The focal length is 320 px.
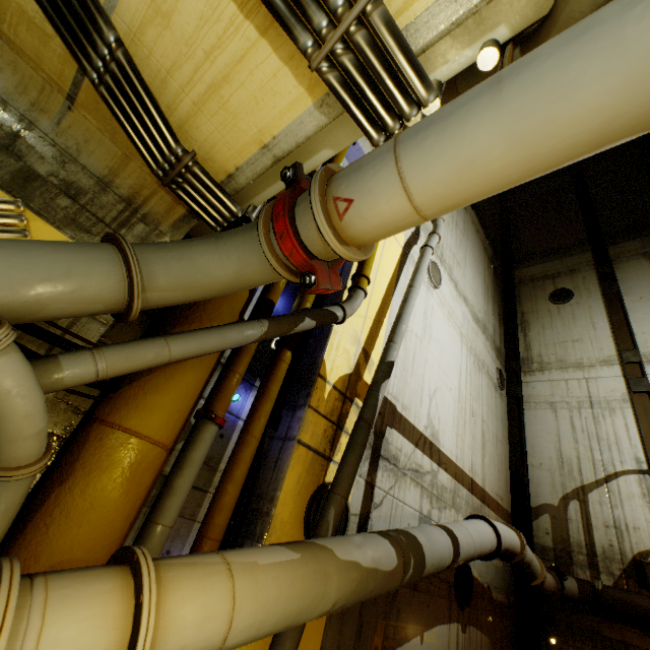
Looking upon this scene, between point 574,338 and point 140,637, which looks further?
point 574,338

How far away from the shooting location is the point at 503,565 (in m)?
8.60

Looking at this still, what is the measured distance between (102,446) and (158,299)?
1148 mm

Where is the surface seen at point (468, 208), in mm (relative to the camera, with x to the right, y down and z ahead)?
(5786, -4682, 13086)

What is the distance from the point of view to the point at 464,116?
145cm

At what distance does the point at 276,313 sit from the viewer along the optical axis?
4.78 meters

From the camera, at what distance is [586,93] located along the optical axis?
1.20 meters

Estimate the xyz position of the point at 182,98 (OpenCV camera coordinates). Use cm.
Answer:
(-96, -152, 218)

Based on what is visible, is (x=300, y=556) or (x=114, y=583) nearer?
(x=114, y=583)

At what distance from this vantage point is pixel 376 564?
2.87 m

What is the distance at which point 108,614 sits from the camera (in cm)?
145

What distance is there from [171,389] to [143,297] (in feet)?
2.79

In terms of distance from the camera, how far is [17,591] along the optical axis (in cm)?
128

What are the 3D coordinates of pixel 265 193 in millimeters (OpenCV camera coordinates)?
(-500, -1107, 2734)

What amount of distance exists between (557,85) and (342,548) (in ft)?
10.6

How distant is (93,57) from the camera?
201 centimetres

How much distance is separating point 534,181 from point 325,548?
2199cm

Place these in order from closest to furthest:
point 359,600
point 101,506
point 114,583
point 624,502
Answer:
point 114,583, point 101,506, point 359,600, point 624,502

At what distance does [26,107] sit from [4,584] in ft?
10.0

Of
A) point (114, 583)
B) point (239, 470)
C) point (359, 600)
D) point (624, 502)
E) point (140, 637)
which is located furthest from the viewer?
point (624, 502)

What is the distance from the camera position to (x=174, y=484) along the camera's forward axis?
2.93 meters

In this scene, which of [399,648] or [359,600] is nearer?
[359,600]

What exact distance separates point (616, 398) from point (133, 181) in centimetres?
1355
